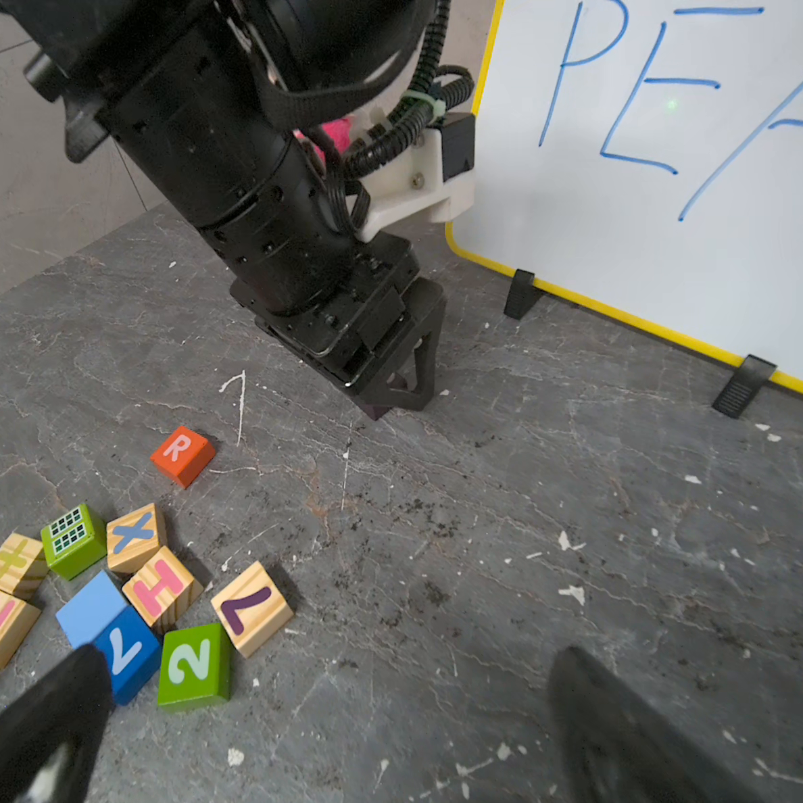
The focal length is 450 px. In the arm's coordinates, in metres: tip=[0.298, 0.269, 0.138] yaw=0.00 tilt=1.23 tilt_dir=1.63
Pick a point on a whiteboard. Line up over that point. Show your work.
Whiteboard: pixel (758, 192)
Where the gripper would land: (389, 766)
Error right in the image ~ 0.211 m
Error up in the image ~ 0.204 m
Image right, in the arm's axes = (cos(yaw), sin(yaw)) = (cos(0.00), sin(0.00)) = (1.000, 0.000)
Image up, in the arm's axes = (-sin(yaw), cos(yaw)) = (0.000, 1.000)
Move = error right * image right + error up * image up = 0.211 * (1.000, 0.000) + 0.204 * (0.000, 1.000) = (0.211, 0.204) m
New position = tip + move = (0.298, 0.269) + (0.211, 0.204) = (0.509, 0.473) m
Distance to move = sqrt(0.211**2 + 0.204**2) = 0.293 m
Lined up before the move (within 0.02 m)? 0.293 >= 0.02, so no
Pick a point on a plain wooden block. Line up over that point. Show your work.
Plain wooden block: pixel (1, 620)
Where the gripper would land: (389, 766)
Error right in the image ~ -0.203 m
Error up in the image ~ 0.060 m
Image right, in the arm's axes = (cos(yaw), sin(yaw)) = (cos(0.00), sin(0.00)) = (1.000, 0.000)
Image up, in the arm's axes = (-sin(yaw), cos(yaw)) = (0.000, 1.000)
Move = error right * image right + error up * image up = -0.203 * (1.000, 0.000) + 0.060 * (0.000, 1.000) = (-0.203, 0.060) m
New position = tip + move = (0.298, 0.269) + (-0.203, 0.060) = (0.095, 0.329) m
Distance to move = sqrt((-0.203)**2 + 0.060**2) = 0.212 m
Lined up before the move (within 0.02 m)? 0.212 >= 0.02, so no
